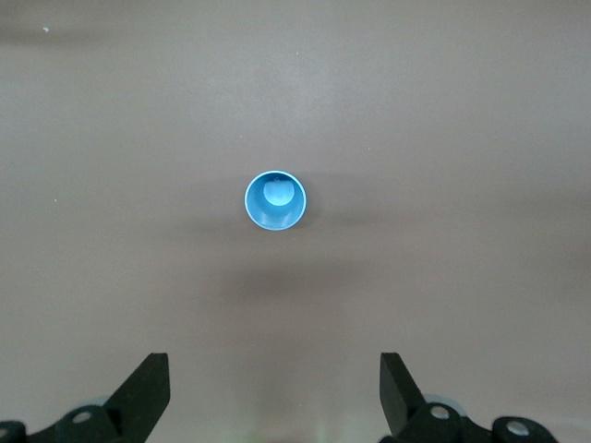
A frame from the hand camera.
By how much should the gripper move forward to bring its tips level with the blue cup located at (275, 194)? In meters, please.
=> 0.405m
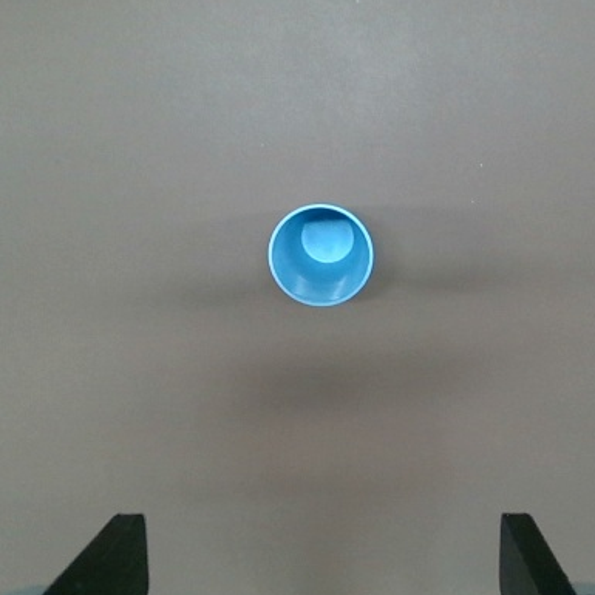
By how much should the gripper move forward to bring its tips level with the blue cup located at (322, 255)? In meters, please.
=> 0.398m
